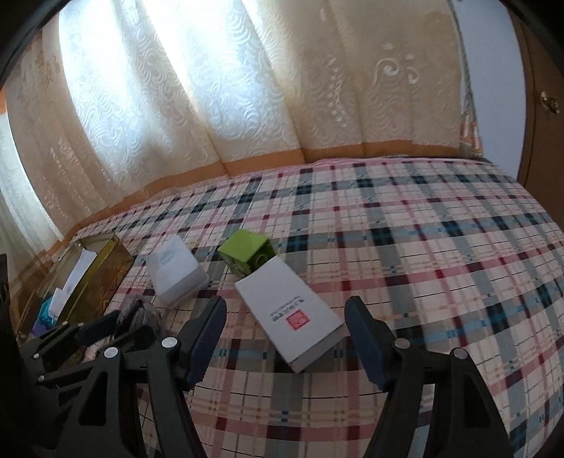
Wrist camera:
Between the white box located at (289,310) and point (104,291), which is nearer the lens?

The white box located at (289,310).

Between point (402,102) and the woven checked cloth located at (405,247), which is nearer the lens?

The woven checked cloth located at (405,247).

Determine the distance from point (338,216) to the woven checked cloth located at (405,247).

8.3 cm.

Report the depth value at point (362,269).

17.2 cm.

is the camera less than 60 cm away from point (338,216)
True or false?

True.

